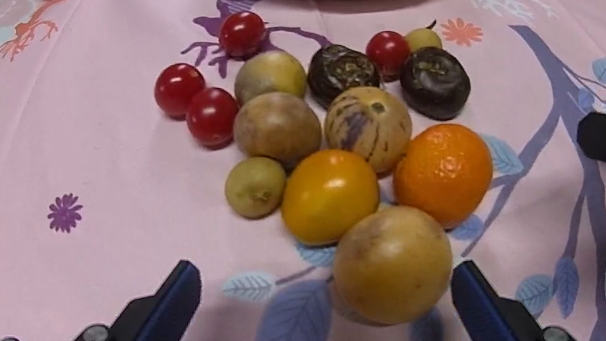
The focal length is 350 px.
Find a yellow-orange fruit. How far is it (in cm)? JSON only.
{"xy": [329, 196], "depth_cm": 13.4}
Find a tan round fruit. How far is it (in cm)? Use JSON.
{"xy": [393, 264], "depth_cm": 11.3}
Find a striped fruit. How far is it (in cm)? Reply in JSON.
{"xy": [368, 127], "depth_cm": 15.1}
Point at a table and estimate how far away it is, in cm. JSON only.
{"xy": [39, 157], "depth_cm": 17.9}
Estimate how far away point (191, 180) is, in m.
0.174
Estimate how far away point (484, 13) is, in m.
0.260
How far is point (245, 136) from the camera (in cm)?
15.5
